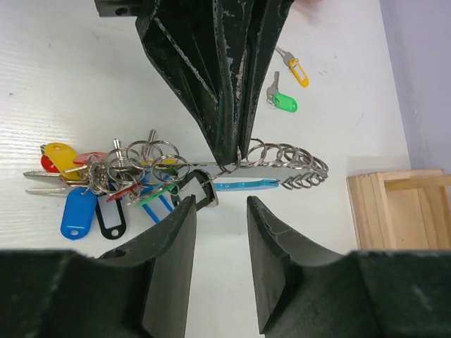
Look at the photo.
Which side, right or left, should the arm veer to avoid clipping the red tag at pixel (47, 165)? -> right
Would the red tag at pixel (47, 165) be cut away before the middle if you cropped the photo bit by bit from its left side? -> yes
